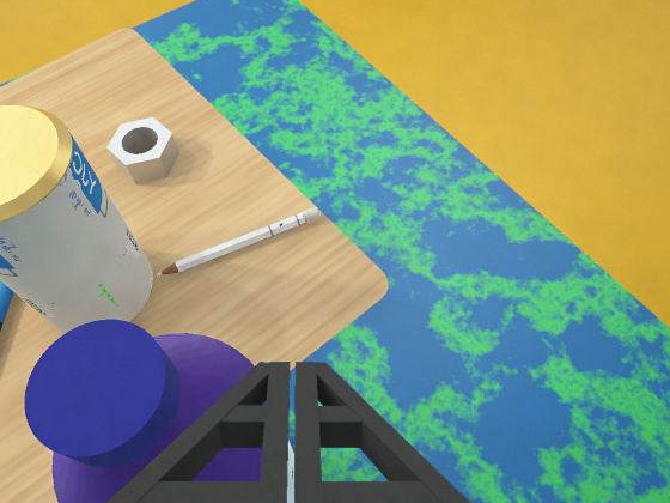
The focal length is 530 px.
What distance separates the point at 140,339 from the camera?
116mm

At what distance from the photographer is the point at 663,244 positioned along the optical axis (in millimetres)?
1181

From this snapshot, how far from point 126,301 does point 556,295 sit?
248 millimetres

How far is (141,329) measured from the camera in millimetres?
117

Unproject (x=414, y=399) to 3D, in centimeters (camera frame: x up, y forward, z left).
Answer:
(-7.9, 28.5, -4.2)

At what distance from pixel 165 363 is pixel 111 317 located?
196 millimetres

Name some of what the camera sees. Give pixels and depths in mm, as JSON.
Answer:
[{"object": "nut", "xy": [139, 141], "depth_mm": 372}, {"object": "bottle", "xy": [128, 410], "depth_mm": 108}, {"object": "pencil", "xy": [242, 241], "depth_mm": 329}, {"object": "can", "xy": [34, 214], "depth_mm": 210}]

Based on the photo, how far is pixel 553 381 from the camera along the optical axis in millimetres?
290

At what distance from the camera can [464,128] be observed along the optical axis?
1.365 metres

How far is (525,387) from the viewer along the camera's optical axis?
0.288 metres

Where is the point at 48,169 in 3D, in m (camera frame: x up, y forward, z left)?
(0.033, 0.211, 0.116)

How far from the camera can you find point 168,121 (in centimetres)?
39.3

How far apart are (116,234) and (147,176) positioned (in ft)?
0.344

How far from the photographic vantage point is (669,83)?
4.729 ft
